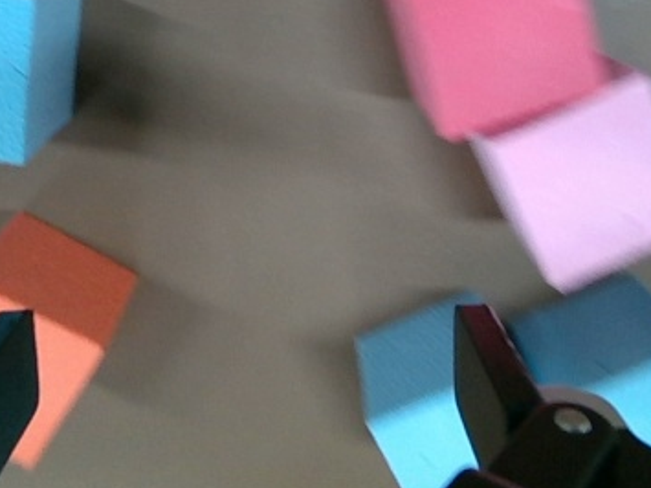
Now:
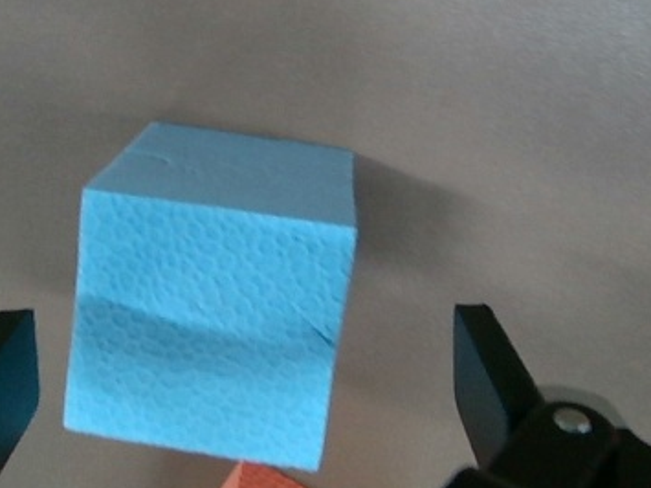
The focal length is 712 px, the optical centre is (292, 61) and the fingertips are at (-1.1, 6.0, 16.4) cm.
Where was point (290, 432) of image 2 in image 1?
[1, 136]
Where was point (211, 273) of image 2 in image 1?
out of view
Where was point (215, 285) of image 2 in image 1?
out of view
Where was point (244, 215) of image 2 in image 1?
out of view
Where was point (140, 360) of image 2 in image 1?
out of view
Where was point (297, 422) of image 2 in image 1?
[5, 130]
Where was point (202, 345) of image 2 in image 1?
out of view
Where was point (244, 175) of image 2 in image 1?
out of view
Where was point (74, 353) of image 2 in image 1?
out of view
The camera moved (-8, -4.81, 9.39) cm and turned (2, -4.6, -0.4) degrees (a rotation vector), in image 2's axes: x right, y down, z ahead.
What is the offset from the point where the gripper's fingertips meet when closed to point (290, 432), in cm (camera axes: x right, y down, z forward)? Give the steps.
Match in image 1: (1, 136)
Lens distortion: small
Without the rotation = (1, 136) rotated by (-2, 4.6, 0.4) degrees = (64, 157)
Shift in y = 157 − 432 = -275 px
Pixels from centre = 157 − 61 = 96 px
Depth = (focal length × move down − pixels from centre × move ahead) / shift = (712 × (-4.81) − 96 × 9.39) / (-275) = (-3424.72 − 901.44) / (-275) = -4326.16 / (-275) = 15.7 cm
Right of the camera = (x − centre x) × depth / focal length = (290 − 292) × 15.7 / 712 = 0.0 cm
Down from the camera = (y − centre y) × depth / focal length = (432 − 61) × 15.7 / 712 = 8.2 cm
Offset = (right, down, depth) − fingertips = (0.0, 8.2, 15.7) − (-1.1, 6.0, 16.4) = (1.1, 2.2, -0.7) cm
Is that point where the fingertips would close? no
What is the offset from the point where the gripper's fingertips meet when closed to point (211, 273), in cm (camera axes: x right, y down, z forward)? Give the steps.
Match in image 1: out of view, so can't triangulate
Estimated depth ≈ 15.2 cm
Right of the camera = (x − centre x) × depth / focal length = (211 − 292) × 15.2 / 712 = -1.7 cm
Down from the camera = (y − centre y) × depth / focal length = (273 − 61) × 15.2 / 712 = 4.5 cm
Offset = (right, down, depth) − fingertips = (-1.7, 4.5, 15.2) − (-1.1, 6.0, 16.4) = (-0.6, -1.5, -1.2) cm
Is that point where the fingertips would close? maybe
